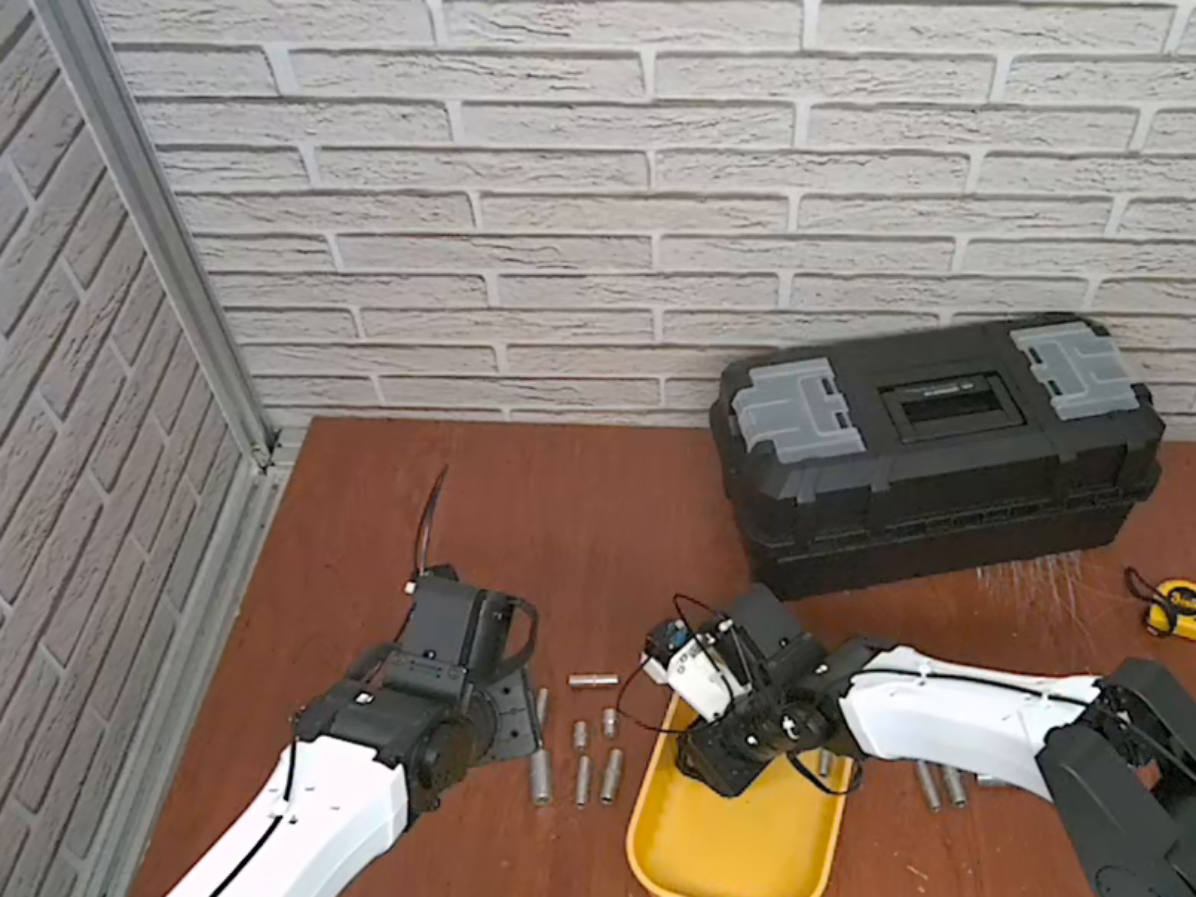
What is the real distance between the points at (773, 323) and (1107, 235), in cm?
34.6
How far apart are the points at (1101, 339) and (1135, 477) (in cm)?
14.7
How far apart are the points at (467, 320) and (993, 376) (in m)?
0.549
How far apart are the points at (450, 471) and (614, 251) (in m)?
0.308
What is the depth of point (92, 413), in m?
0.946
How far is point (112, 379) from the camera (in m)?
0.981
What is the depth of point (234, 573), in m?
1.144
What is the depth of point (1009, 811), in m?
0.954
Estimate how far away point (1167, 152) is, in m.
1.000
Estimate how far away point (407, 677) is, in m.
0.656
